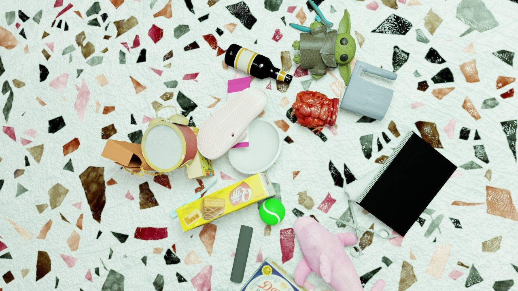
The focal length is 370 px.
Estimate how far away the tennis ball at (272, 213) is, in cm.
92.2
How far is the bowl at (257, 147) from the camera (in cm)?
94.6
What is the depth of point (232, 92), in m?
0.957
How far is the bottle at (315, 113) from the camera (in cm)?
91.3
